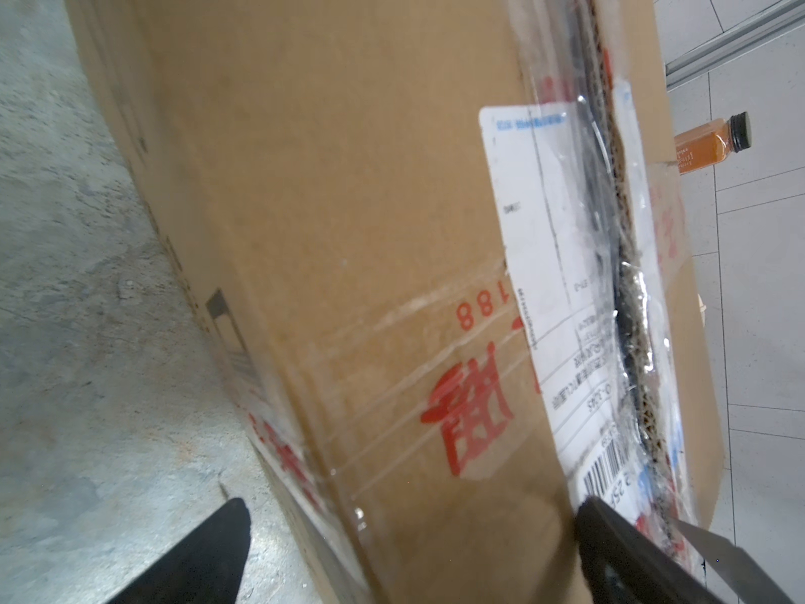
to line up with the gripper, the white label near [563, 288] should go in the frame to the left.
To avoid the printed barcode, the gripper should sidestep left.
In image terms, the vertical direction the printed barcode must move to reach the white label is up.
